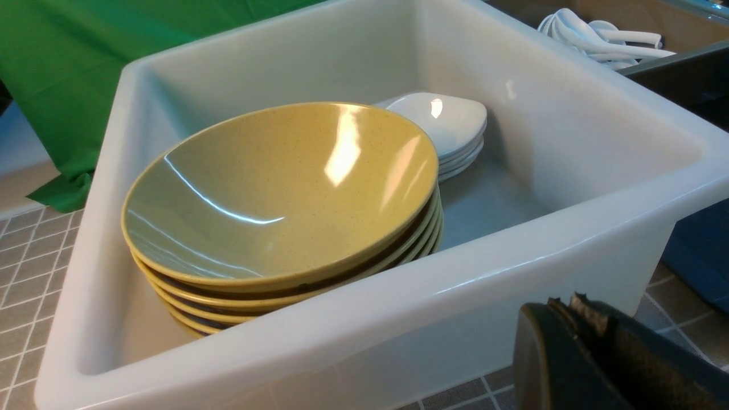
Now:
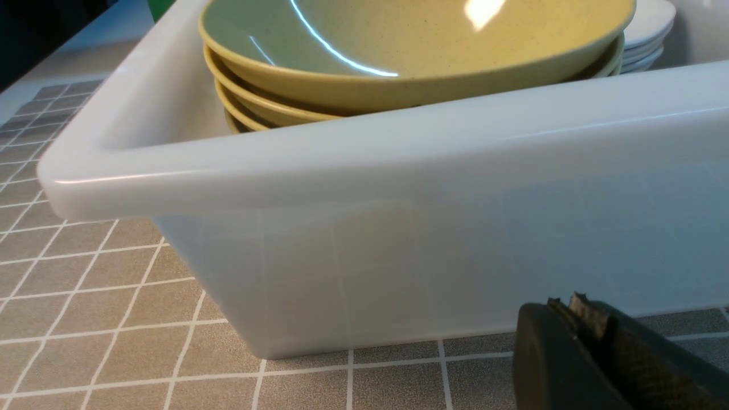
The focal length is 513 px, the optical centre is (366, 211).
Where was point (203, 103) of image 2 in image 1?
[135, 286]
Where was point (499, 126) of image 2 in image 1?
[352, 314]
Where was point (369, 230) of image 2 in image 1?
[285, 377]
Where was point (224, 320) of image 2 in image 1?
out of view
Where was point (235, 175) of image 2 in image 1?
[186, 383]
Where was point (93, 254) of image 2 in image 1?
out of view
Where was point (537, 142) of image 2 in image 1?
[376, 321]
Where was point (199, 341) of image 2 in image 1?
out of view
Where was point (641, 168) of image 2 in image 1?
[441, 318]
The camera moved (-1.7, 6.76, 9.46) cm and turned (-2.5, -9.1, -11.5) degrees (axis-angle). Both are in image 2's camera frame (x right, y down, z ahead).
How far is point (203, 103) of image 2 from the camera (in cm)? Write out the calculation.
In image 1: (135, 286)
Lens distortion: small
Corrected for the turn = (135, 286) rotated by (2.5, 9.1, 11.5) degrees = (220, 223)
Parallax in y = 223 - 103 = 120 px
Pixels from centre = 223 - 211 = 12 px
Depth = (focal length * move down - pixels from centre * move ahead) / parallax = (513 * 6.76 - 12 * 9.46) / 120 = (3467.88 - 113.52) / 120 = 3354.36 / 120 = 28.0 cm
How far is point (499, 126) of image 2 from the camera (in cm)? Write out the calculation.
In image 1: (352, 314)
Lens distortion: small
Corrected for the turn = (352, 314) rotated by (2.5, 9.1, 11.5) degrees = (415, 295)
Parallax in y = 295 - 126 = 169 px
Pixels from centre = 295 - 211 = 84 px
Depth = (focal length * move down - pixels from centre * move ahead) / parallax = (513 * 6.76 - 84 * 9.46) / 169 = (3467.88 - 794.64) / 169 = 2673.24 / 169 = 15.8 cm
